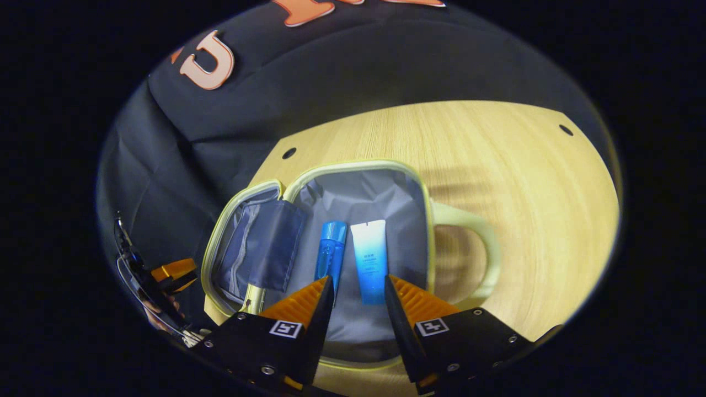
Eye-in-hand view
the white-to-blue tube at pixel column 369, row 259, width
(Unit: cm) 4 cm.
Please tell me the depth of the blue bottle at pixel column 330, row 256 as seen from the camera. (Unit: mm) 217 mm.
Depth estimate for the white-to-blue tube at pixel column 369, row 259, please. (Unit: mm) 200 mm.
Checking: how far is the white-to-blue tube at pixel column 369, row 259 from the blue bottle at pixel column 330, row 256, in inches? 2 in.
